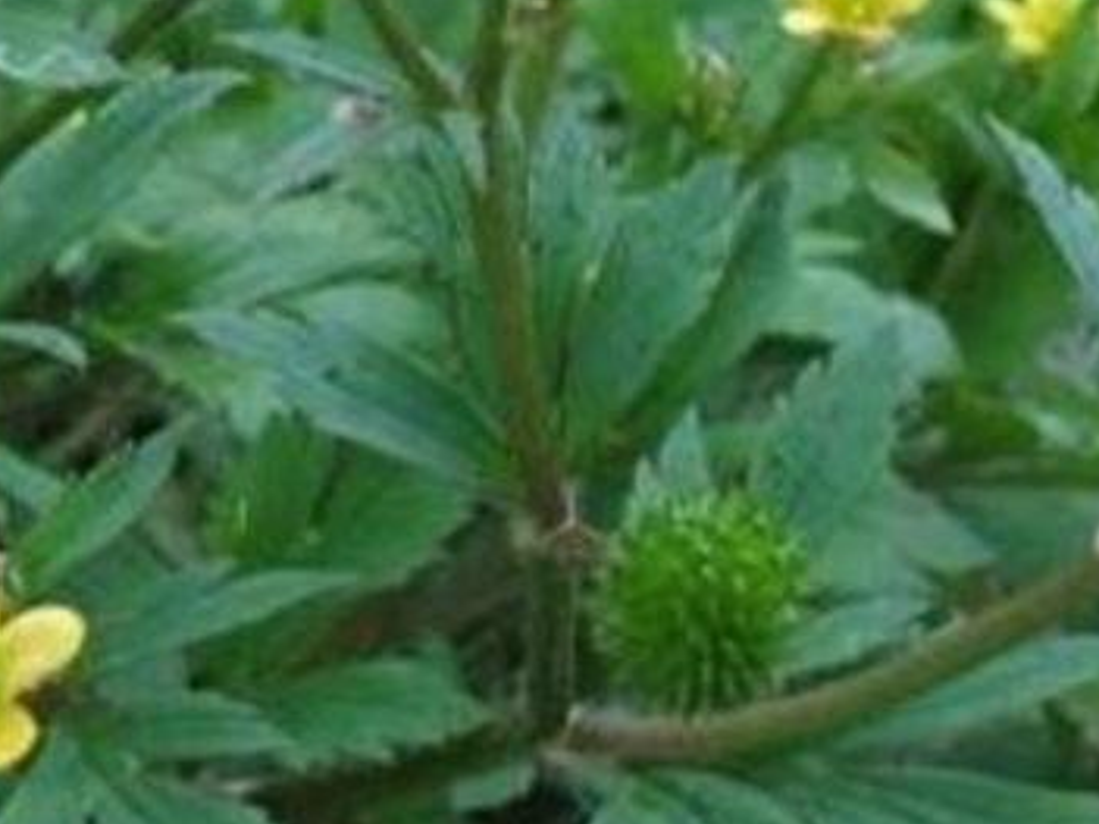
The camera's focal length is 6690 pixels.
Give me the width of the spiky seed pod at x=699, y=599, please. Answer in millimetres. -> about 11 mm
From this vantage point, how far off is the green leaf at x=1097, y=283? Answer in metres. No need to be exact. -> about 0.40 m
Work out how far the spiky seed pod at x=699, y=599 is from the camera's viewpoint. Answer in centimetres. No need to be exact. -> about 39 cm
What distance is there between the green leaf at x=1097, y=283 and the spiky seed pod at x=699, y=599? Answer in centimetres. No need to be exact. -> about 3 cm
